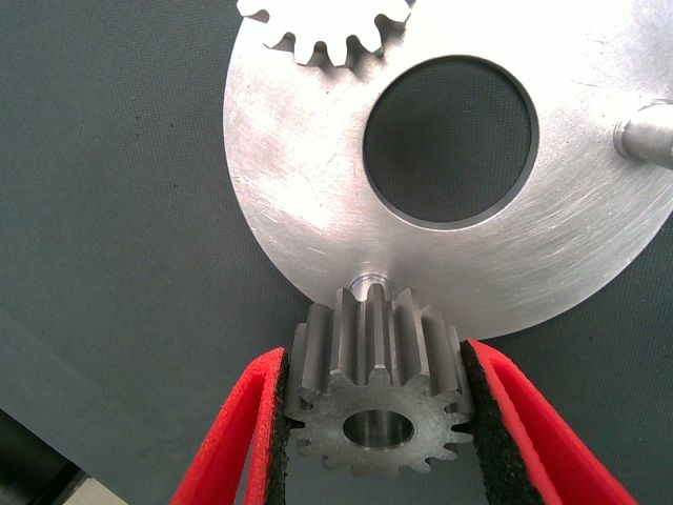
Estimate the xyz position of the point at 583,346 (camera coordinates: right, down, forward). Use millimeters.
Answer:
(91, 32, 150)

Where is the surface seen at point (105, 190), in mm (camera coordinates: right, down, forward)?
(-86, -26, 149)

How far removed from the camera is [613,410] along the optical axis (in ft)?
0.530

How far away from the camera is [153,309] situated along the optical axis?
0.551 feet

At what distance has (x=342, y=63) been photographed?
0.299ft

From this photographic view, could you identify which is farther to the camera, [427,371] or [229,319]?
[229,319]

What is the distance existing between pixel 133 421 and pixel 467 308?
16.6cm

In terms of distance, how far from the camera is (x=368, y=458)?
9.6 centimetres

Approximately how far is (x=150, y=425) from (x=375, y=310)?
15.9 cm

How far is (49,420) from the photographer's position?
201 mm

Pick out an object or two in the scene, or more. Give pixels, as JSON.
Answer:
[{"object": "short bare carrier pin", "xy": [368, 285]}]

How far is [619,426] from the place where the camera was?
0.164 m

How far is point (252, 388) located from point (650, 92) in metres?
0.128

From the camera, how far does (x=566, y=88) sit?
111 mm

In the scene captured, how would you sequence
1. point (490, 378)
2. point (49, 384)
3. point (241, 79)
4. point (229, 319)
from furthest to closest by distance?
1. point (49, 384)
2. point (229, 319)
3. point (241, 79)
4. point (490, 378)

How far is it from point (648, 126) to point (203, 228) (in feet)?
0.462

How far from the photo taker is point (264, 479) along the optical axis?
2.46 inches

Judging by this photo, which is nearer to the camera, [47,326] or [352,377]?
[352,377]
